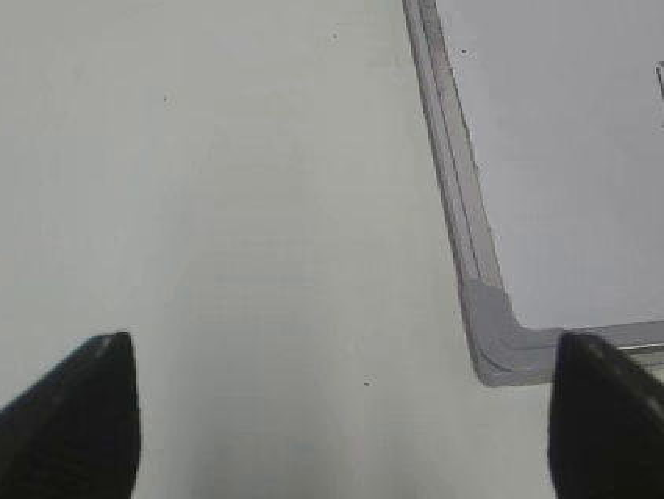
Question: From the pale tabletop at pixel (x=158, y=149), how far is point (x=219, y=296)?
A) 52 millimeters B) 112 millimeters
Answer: B

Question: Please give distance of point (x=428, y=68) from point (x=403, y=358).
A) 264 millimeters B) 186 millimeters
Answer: B

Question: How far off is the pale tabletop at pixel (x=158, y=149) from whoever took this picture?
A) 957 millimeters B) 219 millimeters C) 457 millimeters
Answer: C

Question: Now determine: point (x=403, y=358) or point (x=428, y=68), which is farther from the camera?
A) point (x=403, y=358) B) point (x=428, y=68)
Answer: B

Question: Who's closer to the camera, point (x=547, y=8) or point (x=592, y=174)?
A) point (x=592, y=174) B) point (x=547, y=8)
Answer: A

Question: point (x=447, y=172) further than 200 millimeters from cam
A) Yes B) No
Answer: A

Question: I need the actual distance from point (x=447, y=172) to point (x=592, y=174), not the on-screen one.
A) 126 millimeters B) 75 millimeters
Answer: B

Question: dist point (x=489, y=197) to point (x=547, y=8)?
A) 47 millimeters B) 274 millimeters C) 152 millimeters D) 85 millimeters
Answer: C

